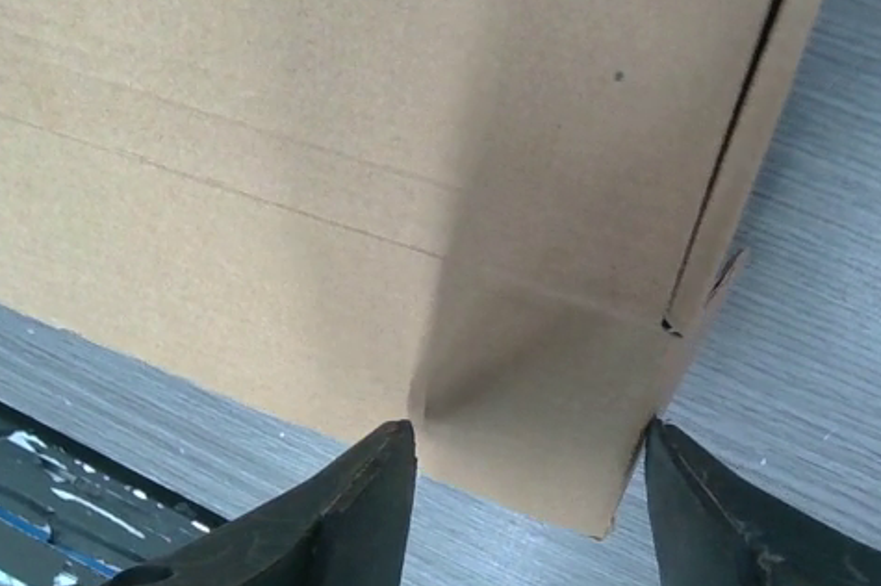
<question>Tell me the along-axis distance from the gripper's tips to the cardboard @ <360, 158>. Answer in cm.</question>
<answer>Roughly 3.2 centimetres</answer>
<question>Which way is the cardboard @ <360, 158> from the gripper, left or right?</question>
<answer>Left</answer>
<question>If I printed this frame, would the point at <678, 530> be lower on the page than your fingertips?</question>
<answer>Yes</answer>
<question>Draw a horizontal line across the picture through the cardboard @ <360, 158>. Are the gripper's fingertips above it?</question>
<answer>No</answer>
